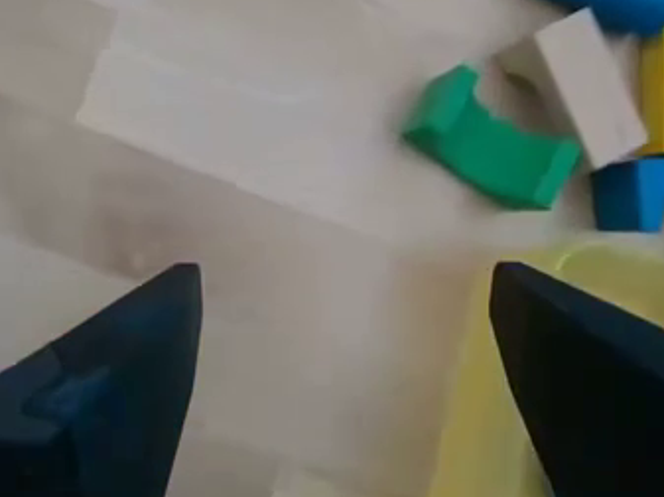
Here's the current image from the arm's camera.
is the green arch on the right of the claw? yes
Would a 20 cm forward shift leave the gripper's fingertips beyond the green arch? yes
